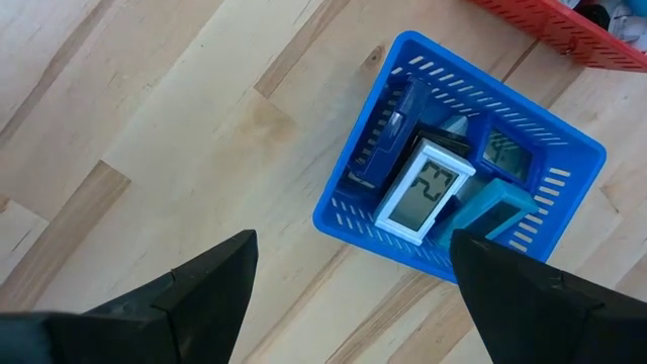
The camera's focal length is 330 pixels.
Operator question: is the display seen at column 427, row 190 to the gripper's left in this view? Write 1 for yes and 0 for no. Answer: 0
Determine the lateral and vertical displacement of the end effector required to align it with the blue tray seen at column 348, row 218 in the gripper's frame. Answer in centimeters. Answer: right by 0.3 centimeters / down by 3.3 centimeters
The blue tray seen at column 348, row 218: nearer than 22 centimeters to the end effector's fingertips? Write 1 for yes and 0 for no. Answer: 1
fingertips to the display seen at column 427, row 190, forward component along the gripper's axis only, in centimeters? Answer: 9.4 centimeters
